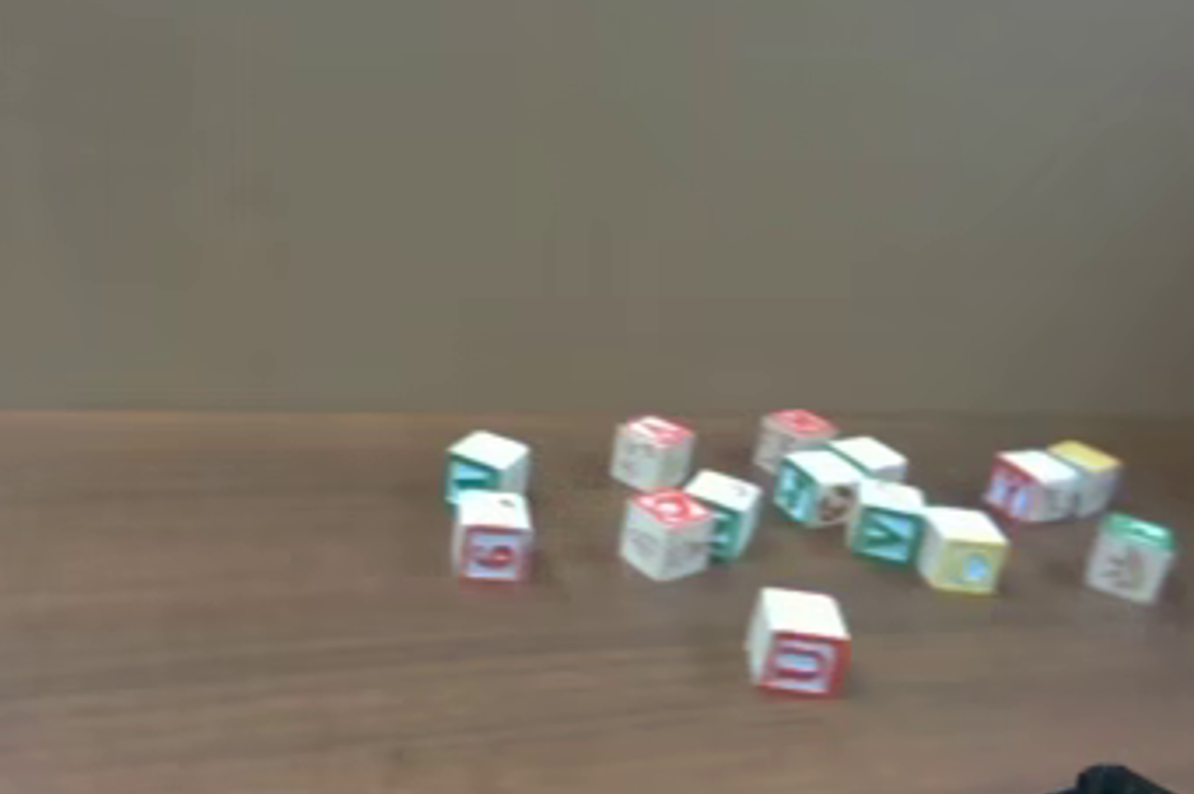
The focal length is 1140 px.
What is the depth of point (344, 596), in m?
0.48
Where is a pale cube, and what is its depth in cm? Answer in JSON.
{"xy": [1132, 550], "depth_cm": 54.7}
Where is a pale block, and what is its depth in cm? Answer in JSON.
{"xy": [667, 515], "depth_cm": 51.8}
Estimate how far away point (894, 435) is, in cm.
71.7
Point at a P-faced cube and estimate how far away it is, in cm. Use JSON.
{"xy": [800, 638], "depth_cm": 44.2}
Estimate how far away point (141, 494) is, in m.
0.54
